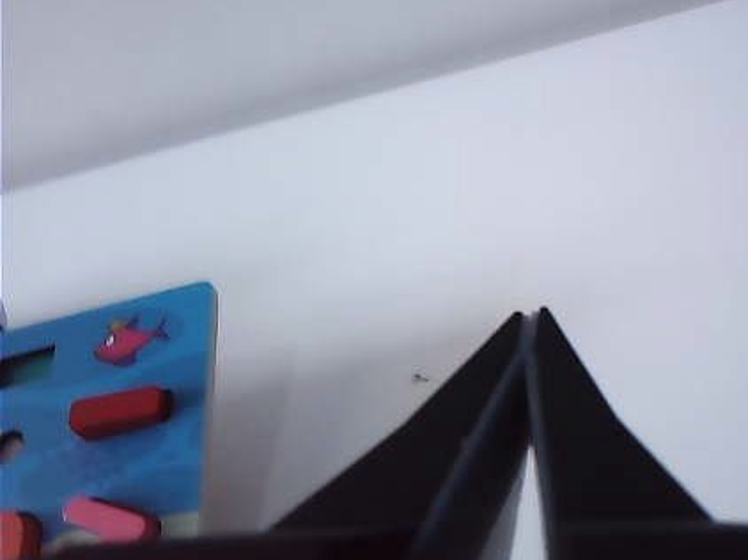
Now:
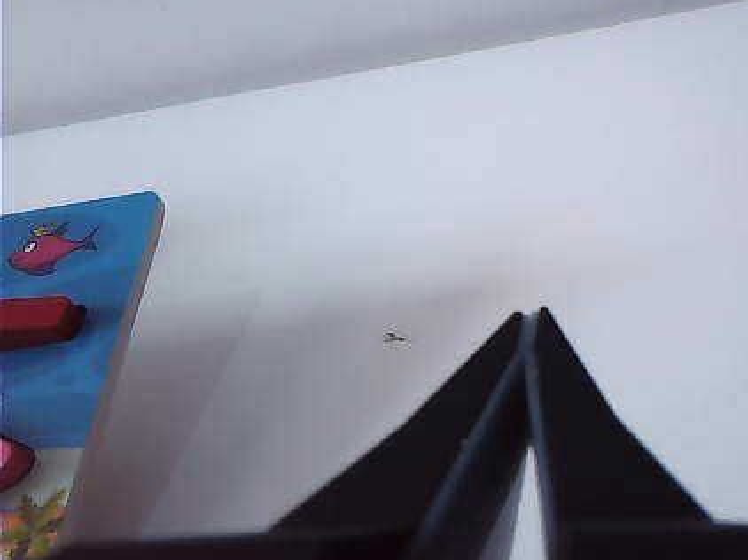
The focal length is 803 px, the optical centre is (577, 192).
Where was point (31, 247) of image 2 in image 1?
[111, 340]
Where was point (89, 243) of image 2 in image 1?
[161, 333]
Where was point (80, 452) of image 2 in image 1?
[197, 516]
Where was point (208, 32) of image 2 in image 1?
[193, 85]
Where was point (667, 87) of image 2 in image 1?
[624, 114]
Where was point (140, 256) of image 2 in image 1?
[209, 341]
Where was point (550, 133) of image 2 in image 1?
[526, 168]
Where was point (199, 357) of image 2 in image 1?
[256, 409]
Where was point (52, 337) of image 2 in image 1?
[151, 421]
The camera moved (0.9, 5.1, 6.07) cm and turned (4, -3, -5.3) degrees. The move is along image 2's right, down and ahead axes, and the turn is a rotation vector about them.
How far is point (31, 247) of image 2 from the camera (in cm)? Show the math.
In image 1: (111, 340)
Lens distortion: small
Corrected for the turn = (111, 340) rotated by (-4, 3, 5.3) degrees = (146, 352)
Parallax in x = 146 - 31 = 115 px
Pixels from centre = 146 - 577 = -431 px
Depth = (focal length · move right - pixels from centre · move ahead) / parallax = (803 · 0.9 - (-431) · 6.07) / 115 = (722.7 - (-2616.17)) / 115 = 3338.87 / 115 = 29.0 cm
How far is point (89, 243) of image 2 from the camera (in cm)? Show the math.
In image 1: (161, 333)
Lens distortion: small
Corrected for the turn = (161, 333) rotated by (-4, 3, 5.3) degrees = (194, 350)
Parallax in y = 350 - 243 = 107 px
Pixels from centre = 350 - 192 = 158 px
Depth = (focal length · move down - pixels from centre · move ahead) / parallax = (803 · 5.1 - 158 · 6.07) / 107 = (4095.3 - 959.06) / 107 = 3136.24 / 107 = 29.3 cm
